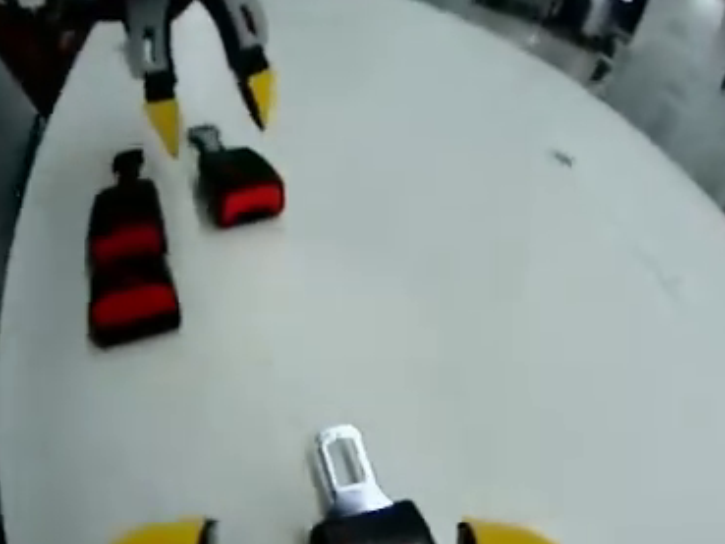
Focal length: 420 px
| further back: the spot at pixel column 647, row 425 or the spot at pixel column 22, row 328 | spot at pixel column 647, row 425 |
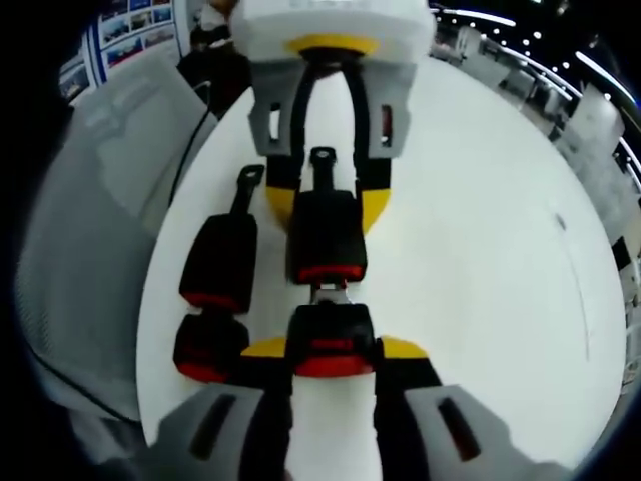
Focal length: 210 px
| further back: the spot at pixel column 247, row 139 or the spot at pixel column 382, row 354 | spot at pixel column 247, row 139 |
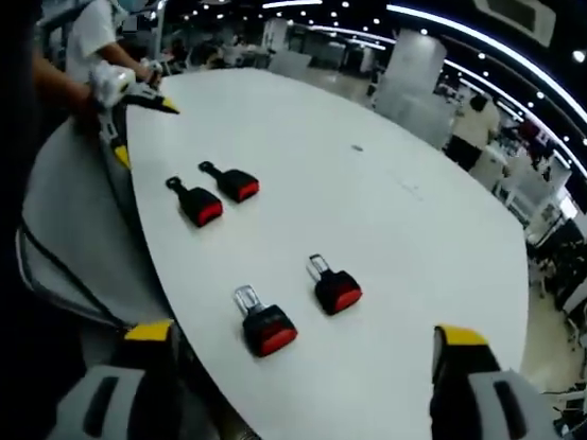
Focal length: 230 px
| further back: the spot at pixel column 279, row 263 or the spot at pixel column 274, row 356 | spot at pixel column 279, row 263 |
